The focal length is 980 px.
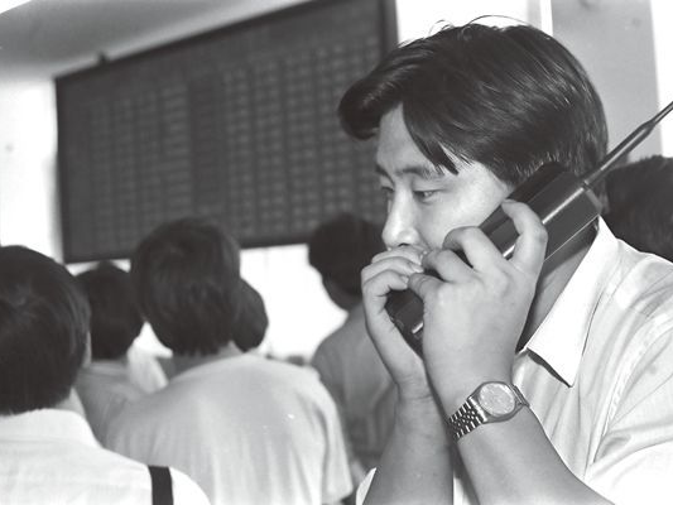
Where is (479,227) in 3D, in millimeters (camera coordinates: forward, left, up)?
(410, -60, 10)

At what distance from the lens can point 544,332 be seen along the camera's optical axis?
0.47 m

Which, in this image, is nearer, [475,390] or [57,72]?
[475,390]

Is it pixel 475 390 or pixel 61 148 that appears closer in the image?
pixel 475 390

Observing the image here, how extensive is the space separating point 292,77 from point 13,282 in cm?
75

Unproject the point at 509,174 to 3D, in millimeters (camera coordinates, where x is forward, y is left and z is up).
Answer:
(472, -83, 37)

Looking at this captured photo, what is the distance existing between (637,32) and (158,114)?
0.91 meters

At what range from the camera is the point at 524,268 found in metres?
0.39

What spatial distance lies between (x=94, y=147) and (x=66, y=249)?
0.63ft

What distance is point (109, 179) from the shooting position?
139cm

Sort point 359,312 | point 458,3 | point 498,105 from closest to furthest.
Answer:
point 498,105, point 458,3, point 359,312

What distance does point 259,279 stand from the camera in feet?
3.92

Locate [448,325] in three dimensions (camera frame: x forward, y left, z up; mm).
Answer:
(379, -43, -28)

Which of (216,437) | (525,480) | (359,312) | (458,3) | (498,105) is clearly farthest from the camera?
(359,312)

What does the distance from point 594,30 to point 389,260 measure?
225 mm

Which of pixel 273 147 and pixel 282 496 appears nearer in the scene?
pixel 282 496

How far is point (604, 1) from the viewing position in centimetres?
58

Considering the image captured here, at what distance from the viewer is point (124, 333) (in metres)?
1.00

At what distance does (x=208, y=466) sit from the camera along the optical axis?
0.80 meters

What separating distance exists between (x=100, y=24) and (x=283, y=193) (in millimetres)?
511

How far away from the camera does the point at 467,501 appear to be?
1.63ft

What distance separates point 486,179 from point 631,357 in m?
0.11

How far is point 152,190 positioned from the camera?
140cm
